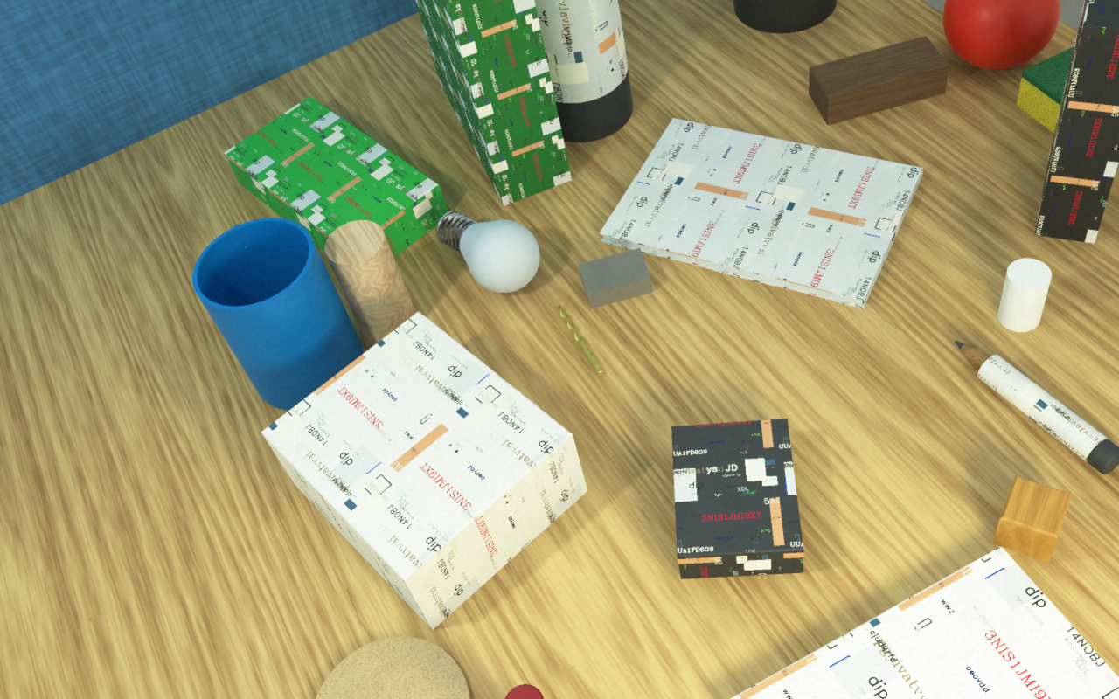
Q1. What's the distance between the mug @ x=284, y=324 and the box @ x=428, y=465?
A1. Roughly 142 mm in a straight line.

Q2. Which sits closer to the camera, point x=440, y=107 or point x=742, y=529, in this frame?
A2. It looks like point x=742, y=529 is nearer.

Q3. Is the mug @ x=284, y=324 more than 300 mm from where the picture was taken? Yes or no?
A3. Yes.

Q4. Given 860 mm, is the box @ x=428, y=465 nearer the camera than that? Yes or no?
A4. Yes.

